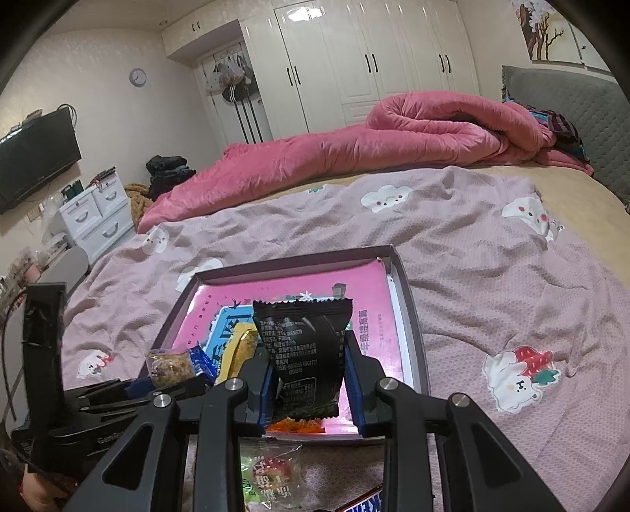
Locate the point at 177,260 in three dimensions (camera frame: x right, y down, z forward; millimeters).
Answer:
(-286, -32, 456)

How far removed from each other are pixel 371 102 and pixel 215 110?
210.4cm

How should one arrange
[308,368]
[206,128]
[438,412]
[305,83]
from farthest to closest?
[206,128]
[305,83]
[308,368]
[438,412]

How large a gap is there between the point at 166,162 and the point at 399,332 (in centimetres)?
232.5

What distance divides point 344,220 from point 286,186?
334mm

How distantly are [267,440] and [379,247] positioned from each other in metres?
0.247

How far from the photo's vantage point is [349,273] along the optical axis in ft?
1.009

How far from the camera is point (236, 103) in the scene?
2.510 m

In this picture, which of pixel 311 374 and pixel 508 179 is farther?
pixel 508 179

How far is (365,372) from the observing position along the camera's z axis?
0.285 ft

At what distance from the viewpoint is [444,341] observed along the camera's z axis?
0.667ft

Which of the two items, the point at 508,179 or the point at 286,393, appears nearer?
the point at 286,393

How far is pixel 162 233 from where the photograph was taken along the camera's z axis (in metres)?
0.543

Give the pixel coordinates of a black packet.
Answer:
[305,355]

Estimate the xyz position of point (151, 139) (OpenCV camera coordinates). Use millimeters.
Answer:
(-1596, -1344, 1713)

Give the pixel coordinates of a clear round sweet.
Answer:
(272,477)

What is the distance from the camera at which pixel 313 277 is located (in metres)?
0.322

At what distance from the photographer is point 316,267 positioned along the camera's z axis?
1.068 ft

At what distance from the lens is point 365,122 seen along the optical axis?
0.824 metres
